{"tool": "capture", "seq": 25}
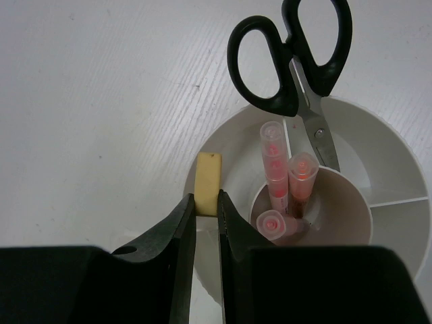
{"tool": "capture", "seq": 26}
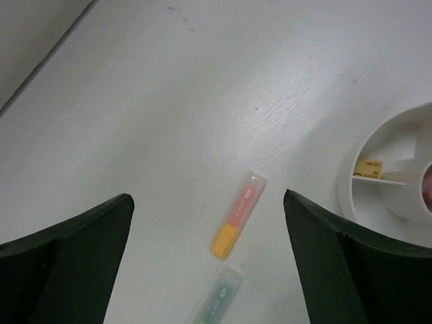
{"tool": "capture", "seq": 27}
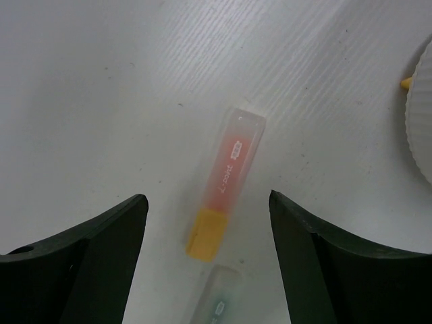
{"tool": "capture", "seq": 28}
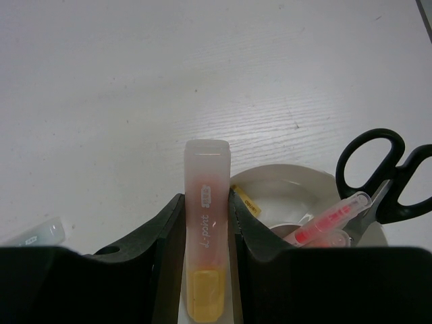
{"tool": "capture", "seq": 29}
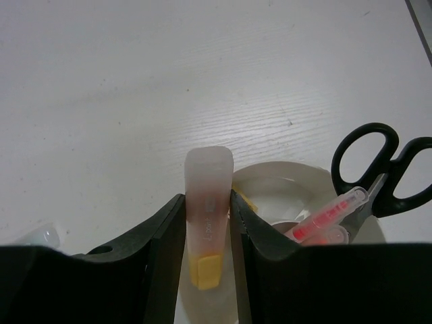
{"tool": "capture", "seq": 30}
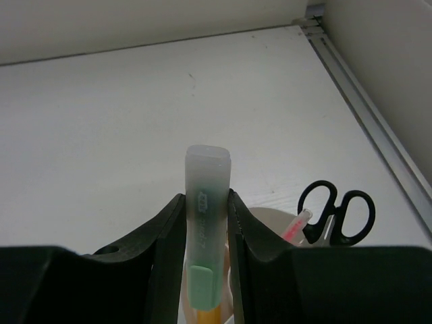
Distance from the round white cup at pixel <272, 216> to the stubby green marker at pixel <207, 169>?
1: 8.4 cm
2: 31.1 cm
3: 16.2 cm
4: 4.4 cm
3

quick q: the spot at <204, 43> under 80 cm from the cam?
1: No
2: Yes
2

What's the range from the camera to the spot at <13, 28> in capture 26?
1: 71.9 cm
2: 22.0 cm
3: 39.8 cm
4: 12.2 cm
3

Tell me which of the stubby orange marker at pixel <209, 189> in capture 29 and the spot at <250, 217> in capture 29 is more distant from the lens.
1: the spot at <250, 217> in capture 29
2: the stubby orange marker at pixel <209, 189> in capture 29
2

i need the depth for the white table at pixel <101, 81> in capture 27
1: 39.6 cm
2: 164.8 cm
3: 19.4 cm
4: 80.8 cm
3

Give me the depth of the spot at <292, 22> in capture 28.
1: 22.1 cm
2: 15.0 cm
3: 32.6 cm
3

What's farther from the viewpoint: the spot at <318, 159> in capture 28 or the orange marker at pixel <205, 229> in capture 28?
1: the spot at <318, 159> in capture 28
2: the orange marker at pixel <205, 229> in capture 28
1

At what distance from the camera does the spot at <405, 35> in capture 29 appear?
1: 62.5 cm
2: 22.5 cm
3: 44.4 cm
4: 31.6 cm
4

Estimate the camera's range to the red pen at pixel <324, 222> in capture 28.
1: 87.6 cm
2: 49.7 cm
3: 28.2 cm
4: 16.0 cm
4

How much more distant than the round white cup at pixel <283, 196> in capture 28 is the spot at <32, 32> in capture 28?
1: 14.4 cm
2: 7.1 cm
2

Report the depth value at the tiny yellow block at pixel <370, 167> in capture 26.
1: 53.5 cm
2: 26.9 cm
2

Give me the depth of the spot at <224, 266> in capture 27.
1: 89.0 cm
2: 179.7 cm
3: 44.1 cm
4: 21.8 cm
4

